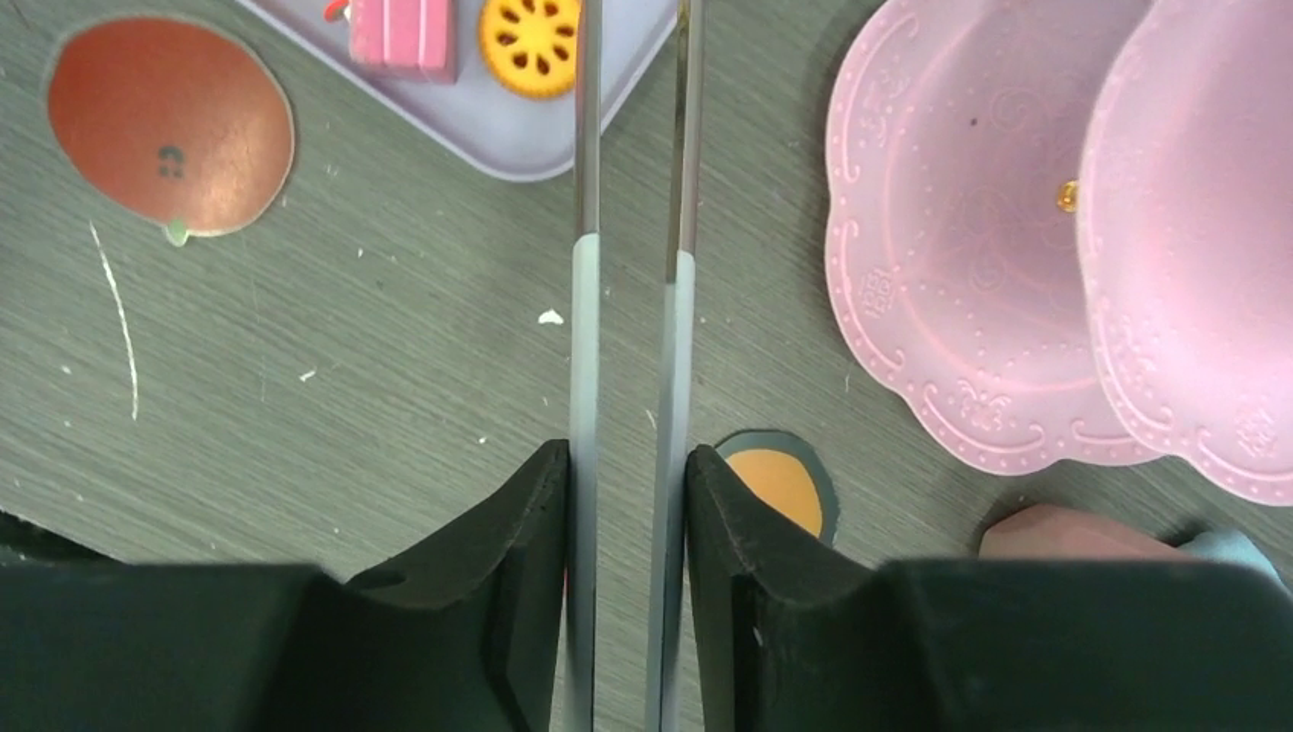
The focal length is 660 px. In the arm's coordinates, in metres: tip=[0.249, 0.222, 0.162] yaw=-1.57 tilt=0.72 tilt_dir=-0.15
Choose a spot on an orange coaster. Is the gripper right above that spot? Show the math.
Orange coaster: at (168, 102)
Where the gripper would land: (587, 360)
Gap right in the picture ≈ -0.160 m
Gap up in the picture ≈ 0.104 m
Picture right, in the arm's axes = (cos(yaw), sin(yaw)) = (cos(-1.57), sin(-1.57)) = (0.001, -1.000)
Picture up, in the arm's axes = (-sin(yaw), cos(yaw)) = (1.000, 0.001)
Move = gap right · picture right + gap up · picture up = -0.160 · (0.001, -1.000) + 0.104 · (1.000, 0.001) = (0.104, 0.160) m
New position = tip + move = (0.249, 0.222) + (0.104, 0.160) = (0.353, 0.382) m
Distance to move = √(0.104² + 0.160²) = 0.191 m
Lined up (within 0.02 m)? 0.191 ≥ 0.02, so no
